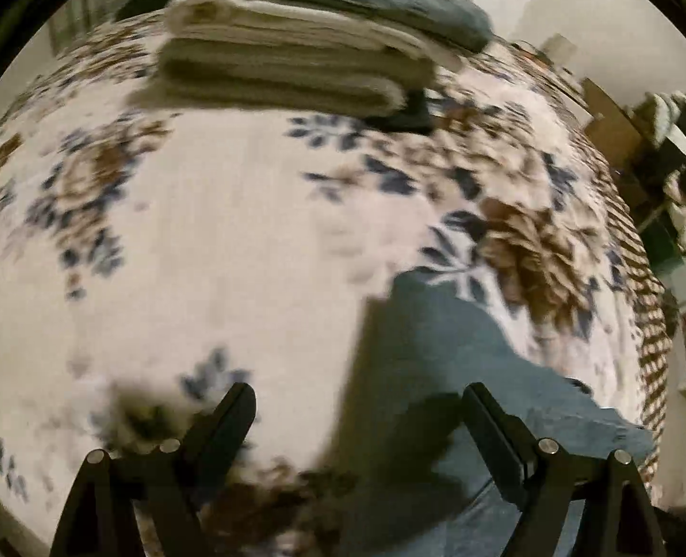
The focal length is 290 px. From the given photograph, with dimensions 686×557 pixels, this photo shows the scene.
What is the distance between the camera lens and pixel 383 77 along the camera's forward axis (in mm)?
244

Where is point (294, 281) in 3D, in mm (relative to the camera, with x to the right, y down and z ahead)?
(-30, 1, 181)

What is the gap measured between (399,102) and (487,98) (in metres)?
0.23

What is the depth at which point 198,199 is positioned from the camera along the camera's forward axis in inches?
7.61

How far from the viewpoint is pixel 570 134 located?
1.394 feet

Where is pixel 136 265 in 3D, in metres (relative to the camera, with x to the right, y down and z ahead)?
(-0.137, -0.012, 0.161)

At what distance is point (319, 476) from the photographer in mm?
135

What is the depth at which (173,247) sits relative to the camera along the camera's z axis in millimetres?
173

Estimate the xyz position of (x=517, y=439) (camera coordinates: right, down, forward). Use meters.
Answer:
(0.056, 0.051, 0.072)

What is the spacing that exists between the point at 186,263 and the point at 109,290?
0.06 meters

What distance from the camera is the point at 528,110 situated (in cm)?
40.1

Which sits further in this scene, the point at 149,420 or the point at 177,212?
the point at 177,212

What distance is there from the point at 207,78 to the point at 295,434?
0.35m

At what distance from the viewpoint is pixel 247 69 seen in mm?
232

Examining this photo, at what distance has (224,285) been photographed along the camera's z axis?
0.17 meters

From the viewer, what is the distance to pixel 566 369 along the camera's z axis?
0.633ft

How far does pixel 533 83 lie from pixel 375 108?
2.287 ft

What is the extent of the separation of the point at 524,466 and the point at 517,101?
0.59 meters
